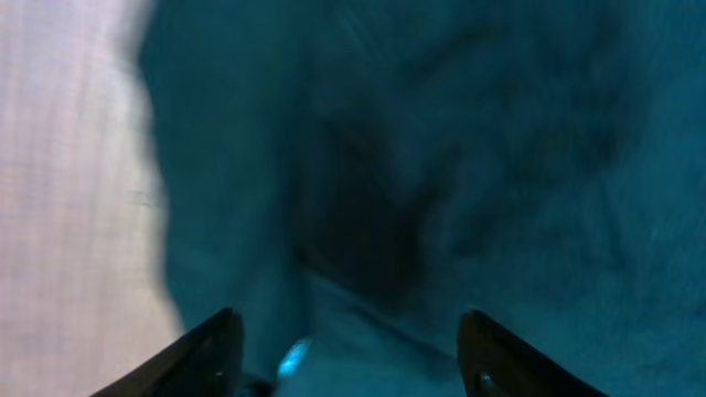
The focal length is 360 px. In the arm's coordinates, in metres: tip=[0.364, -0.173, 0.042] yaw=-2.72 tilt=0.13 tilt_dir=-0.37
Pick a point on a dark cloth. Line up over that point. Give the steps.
Dark cloth: at (430, 154)
Going straight down, the gripper lands at: (361, 247)
Error right in the picture ≈ 0.024 m
Error up in the picture ≈ 0.036 m
Picture right, in the arm's axes = (cos(yaw), sin(yaw)) = (cos(-2.72), sin(-2.72)) = (-0.912, -0.409)
Picture up, in the arm's axes = (-sin(yaw), cos(yaw)) = (0.409, -0.912)
Move = error right · picture right + error up · picture up = 0.024 · (-0.912, -0.409) + 0.036 · (0.409, -0.912) = (-0.007, -0.043) m
Target = tip + move = (0.364, -0.173) + (-0.007, -0.043) = (0.357, -0.216) m
Length of the move = √((-0.007)² + (-0.043)²) = 0.044 m
Already lined up (within 0.02 m)? 0.044 ≥ 0.02, so no
